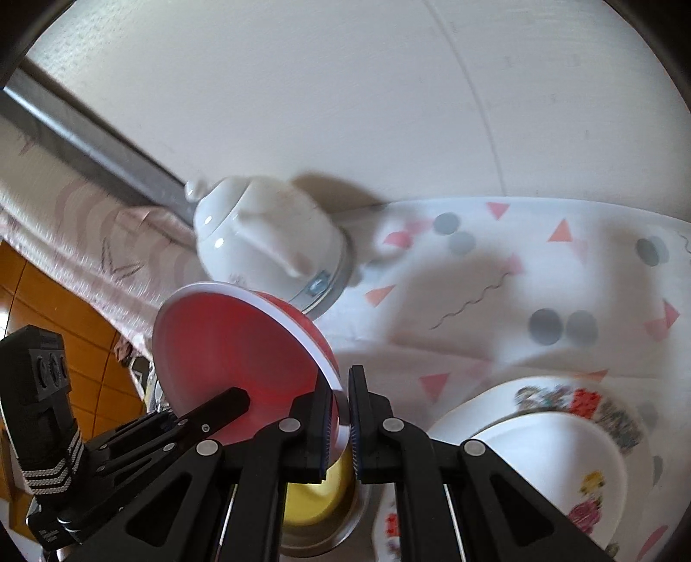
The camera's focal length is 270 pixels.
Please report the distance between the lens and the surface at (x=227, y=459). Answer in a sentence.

I'd estimate 0.063 m.

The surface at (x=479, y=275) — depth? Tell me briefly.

Depth: 0.215 m.

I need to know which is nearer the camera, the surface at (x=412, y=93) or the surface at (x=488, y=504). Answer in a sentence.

The surface at (x=488, y=504) sits closer.

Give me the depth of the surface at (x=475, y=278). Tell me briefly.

Depth: 0.216 m.

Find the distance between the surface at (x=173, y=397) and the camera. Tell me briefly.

About 0.126 m.

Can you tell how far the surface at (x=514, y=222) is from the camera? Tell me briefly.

Roughly 0.212 m from the viewpoint.

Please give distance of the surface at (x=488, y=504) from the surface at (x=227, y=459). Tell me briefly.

Just about 0.072 m.

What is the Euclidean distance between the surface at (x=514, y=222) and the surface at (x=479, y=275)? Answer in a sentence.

The distance is about 0.071 m.

